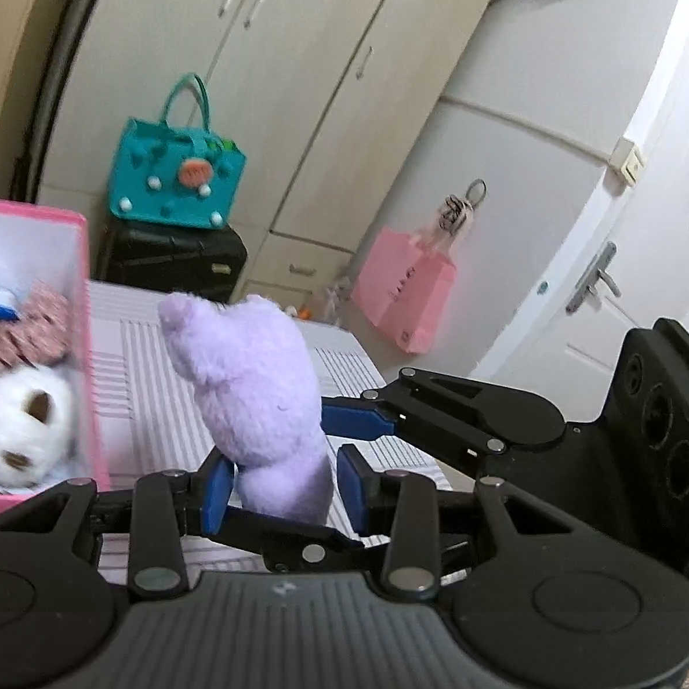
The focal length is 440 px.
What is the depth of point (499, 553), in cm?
6.1
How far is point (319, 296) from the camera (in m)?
1.496
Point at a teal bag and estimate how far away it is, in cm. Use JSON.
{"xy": [176, 168], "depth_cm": 87.7}
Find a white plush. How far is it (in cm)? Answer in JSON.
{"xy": [15, 424], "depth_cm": 21.7}
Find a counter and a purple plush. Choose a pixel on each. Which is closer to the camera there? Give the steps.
Counter: pixel (142, 366), depth ≈ 40.2 cm
Purple plush: pixel (253, 394), depth ≈ 13.7 cm
Compare the depths: 13.7 < 40.2
Answer: purple plush
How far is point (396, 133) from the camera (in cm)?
119.7
